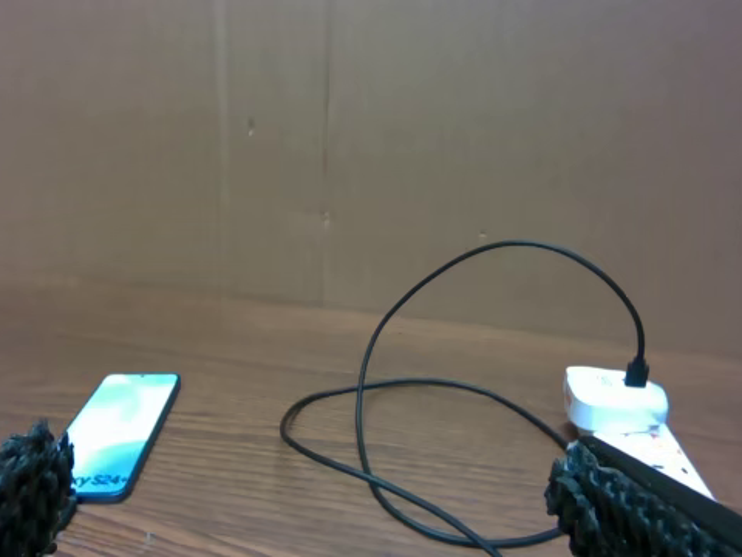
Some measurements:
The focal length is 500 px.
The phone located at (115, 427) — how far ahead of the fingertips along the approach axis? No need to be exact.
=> 10 inches ahead.
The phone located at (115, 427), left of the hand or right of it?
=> It's left for the phone located at (115, 427).
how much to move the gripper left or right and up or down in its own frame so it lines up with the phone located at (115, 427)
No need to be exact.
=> Go 7 inches to the left and 9 inches down.
